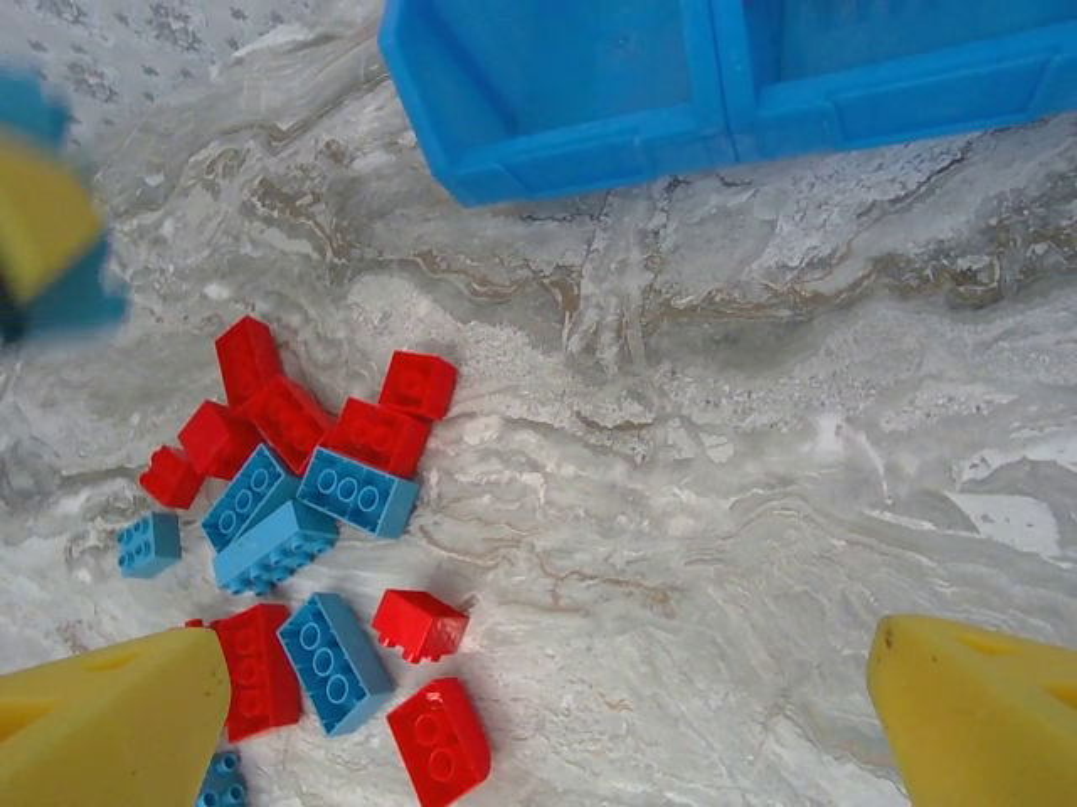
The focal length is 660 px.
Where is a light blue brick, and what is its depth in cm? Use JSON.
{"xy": [345, 488], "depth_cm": 35.6}
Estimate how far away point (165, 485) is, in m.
0.422
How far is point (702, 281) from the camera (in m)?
0.321
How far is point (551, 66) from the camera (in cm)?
40.3
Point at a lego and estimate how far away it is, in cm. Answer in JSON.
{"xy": [330, 651], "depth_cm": 32.6}
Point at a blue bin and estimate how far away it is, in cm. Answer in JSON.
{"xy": [535, 100], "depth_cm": 39.9}
